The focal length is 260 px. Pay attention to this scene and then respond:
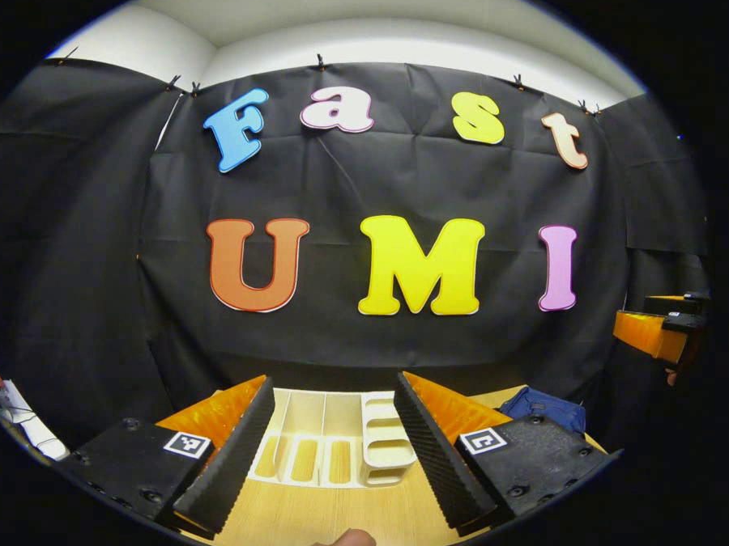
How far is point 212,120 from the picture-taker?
56.5cm

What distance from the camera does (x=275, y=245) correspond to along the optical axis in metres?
0.60

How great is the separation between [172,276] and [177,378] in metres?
0.39

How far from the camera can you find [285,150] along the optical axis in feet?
1.94

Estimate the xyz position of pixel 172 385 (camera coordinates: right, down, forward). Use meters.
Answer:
(-0.617, 0.430, 0.589)

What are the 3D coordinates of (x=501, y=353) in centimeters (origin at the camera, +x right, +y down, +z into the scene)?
(40.0, 25.7, 62.8)

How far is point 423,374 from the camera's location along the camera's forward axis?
2.055 feet

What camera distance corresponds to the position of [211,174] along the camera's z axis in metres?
0.59

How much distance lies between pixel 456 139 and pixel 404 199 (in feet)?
0.89

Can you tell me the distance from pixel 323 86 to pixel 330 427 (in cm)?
103.5

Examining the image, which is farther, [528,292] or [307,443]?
[528,292]

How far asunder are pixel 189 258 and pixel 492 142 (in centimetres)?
93.2

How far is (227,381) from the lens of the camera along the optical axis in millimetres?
616

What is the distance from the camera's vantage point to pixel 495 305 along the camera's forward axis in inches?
24.33

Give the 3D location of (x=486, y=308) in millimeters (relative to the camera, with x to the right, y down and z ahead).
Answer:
(324, 106, 618)

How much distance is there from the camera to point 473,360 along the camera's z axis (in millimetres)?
630

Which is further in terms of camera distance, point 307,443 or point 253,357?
point 253,357

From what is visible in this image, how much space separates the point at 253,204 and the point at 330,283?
307 mm

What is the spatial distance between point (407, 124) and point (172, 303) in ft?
2.87

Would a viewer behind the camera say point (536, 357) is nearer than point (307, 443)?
No

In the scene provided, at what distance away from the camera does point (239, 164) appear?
0.59 m
